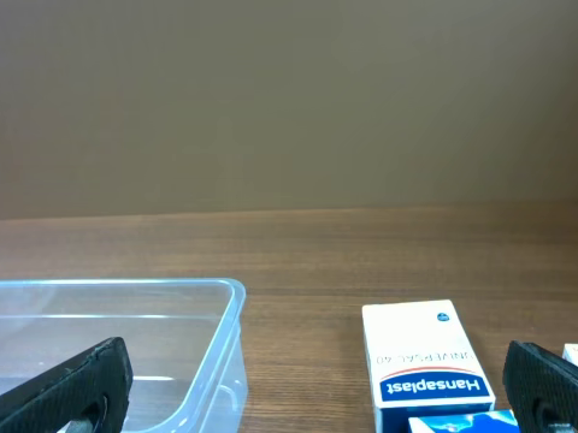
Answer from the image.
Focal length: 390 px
1. what's the in-plane offset to the box near (x=425, y=373) from the tool tip's line
right by 70 millimeters / down by 148 millimeters
2. In the approach direction, what's the distance between the fingertips and the container near (x=22, y=324)?
approximately 179 millimeters
3. After going 330 millimeters forward, am I still short of the box near (x=425, y=373)? True or false?
false
4. How far does the container near (x=22, y=324) sit to either side of the jaws?
left by 253 millimeters
